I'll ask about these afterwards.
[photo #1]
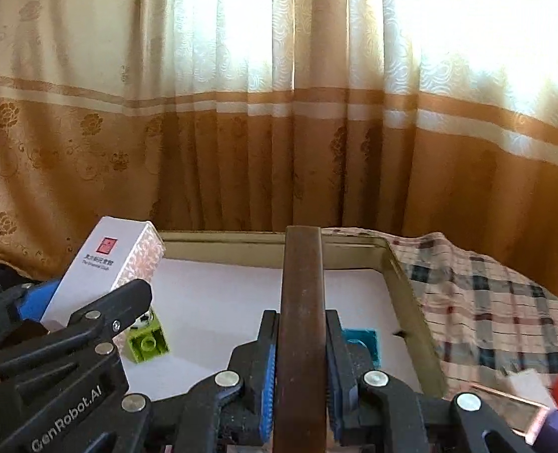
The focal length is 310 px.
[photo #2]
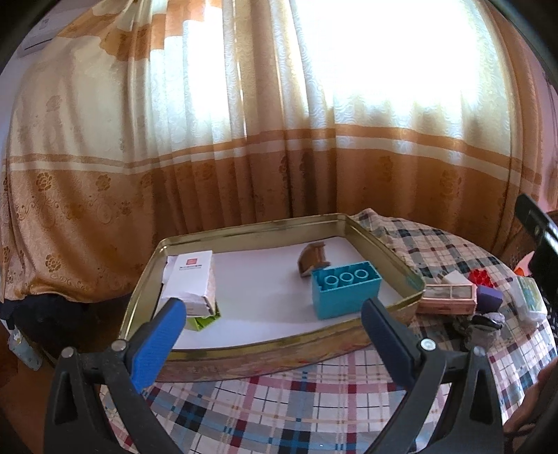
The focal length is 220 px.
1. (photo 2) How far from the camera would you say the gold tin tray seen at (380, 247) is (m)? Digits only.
0.24
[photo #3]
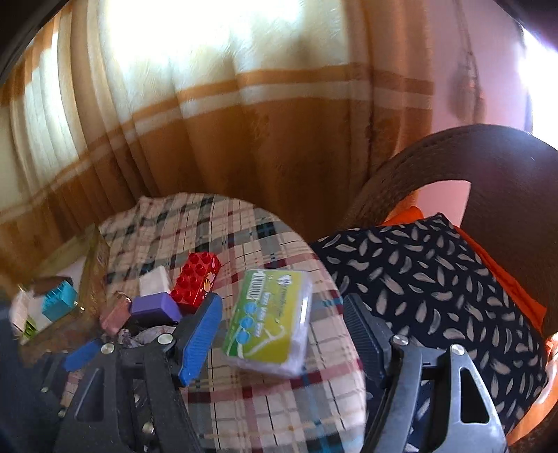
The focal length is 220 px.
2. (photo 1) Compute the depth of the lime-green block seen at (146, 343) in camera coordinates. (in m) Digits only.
0.21
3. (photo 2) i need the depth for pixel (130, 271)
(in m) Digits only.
0.92
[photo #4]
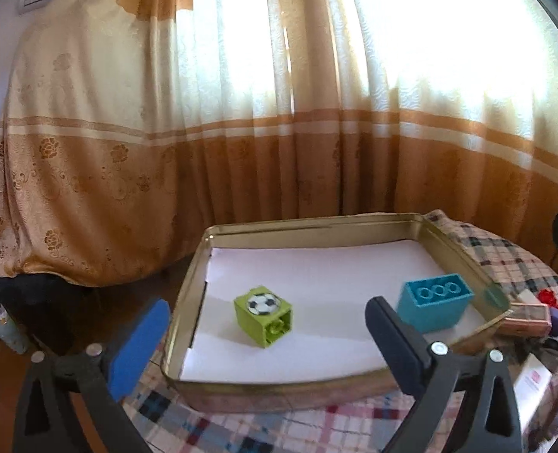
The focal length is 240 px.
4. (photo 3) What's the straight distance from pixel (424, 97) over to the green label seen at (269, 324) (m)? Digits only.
0.48
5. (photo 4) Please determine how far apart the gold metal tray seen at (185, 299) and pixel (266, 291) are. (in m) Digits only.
0.07
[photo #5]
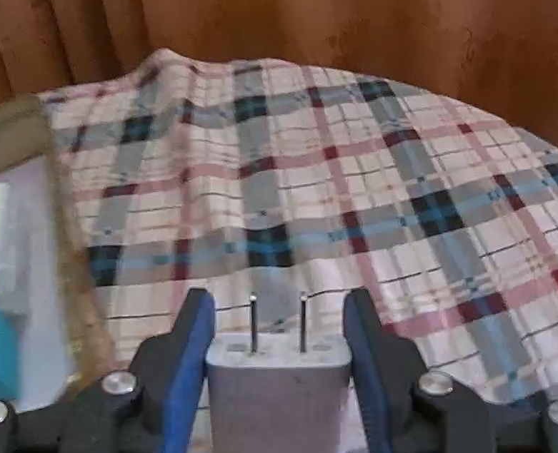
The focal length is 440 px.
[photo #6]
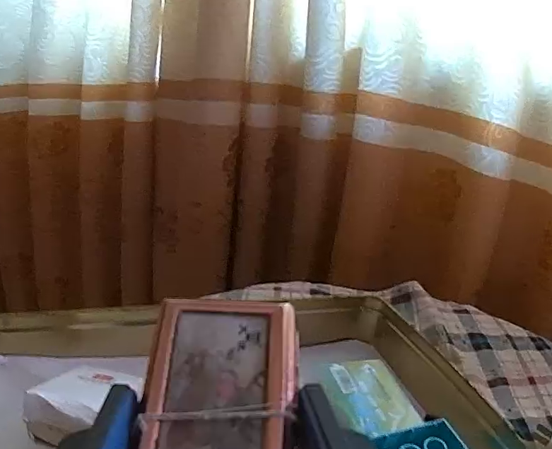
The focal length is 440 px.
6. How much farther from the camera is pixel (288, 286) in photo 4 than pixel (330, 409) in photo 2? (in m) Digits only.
0.12
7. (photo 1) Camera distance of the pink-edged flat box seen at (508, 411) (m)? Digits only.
0.13
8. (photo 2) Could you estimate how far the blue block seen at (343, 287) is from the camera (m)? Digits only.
0.18
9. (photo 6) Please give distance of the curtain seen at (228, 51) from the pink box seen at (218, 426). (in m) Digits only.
0.55
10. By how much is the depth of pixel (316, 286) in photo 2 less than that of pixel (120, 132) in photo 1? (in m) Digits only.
0.79
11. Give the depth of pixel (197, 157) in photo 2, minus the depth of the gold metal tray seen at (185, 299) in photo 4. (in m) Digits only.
0.64
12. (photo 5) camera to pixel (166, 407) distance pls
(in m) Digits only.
0.07
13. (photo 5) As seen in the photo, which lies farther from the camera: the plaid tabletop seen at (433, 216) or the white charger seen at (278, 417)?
plaid tabletop
